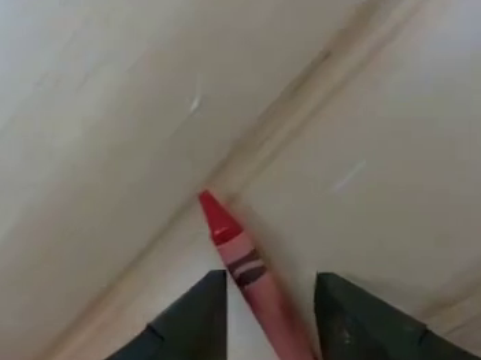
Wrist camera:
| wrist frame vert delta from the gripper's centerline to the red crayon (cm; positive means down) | 0.3 |
